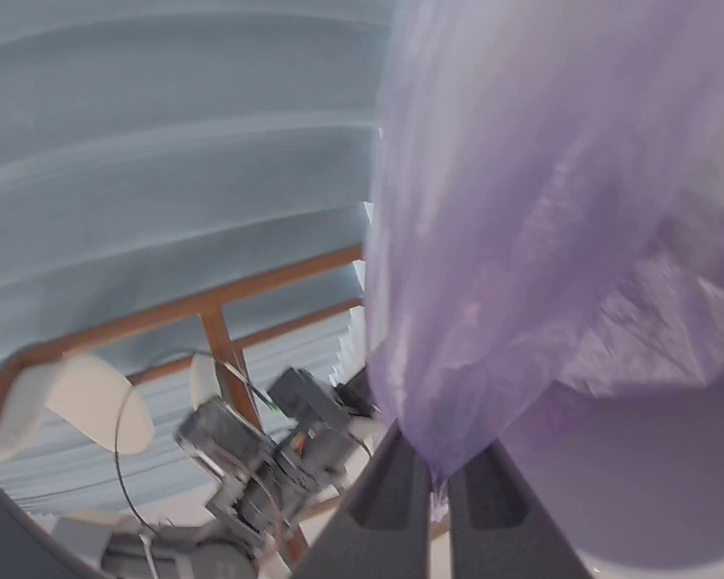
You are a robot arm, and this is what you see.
Looking at point (361,160) and point (300,351), what sits nearer the lens is point (361,160).
The Euclidean distance from point (224,146) to point (300,351) measures 791mm.
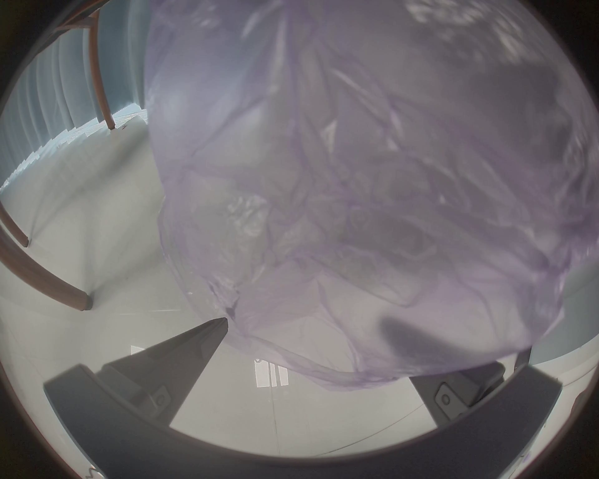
The Euclidean distance from point (263,346) to point (182,275) measures 134mm.
